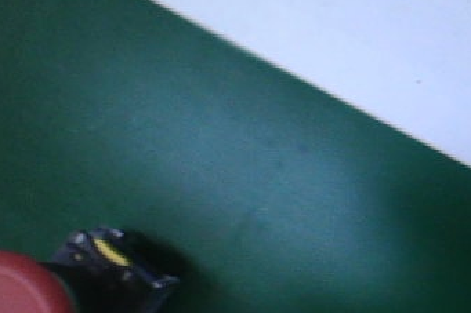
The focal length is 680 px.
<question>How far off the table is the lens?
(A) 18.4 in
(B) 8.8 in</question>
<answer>B</answer>
